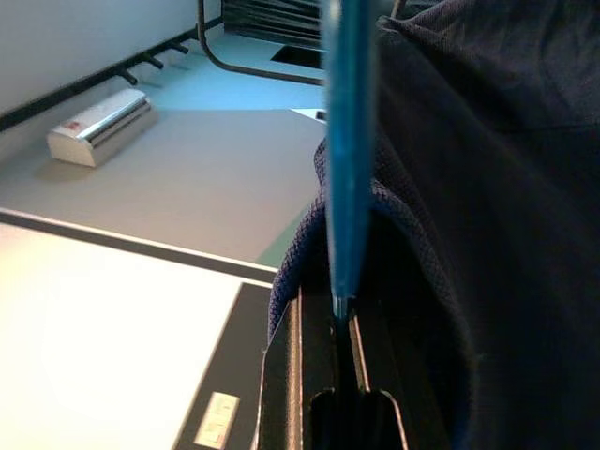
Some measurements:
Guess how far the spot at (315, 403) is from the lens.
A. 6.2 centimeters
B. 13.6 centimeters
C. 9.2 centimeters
A

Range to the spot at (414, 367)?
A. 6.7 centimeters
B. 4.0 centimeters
A

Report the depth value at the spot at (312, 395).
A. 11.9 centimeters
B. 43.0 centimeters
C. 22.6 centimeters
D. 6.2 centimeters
D

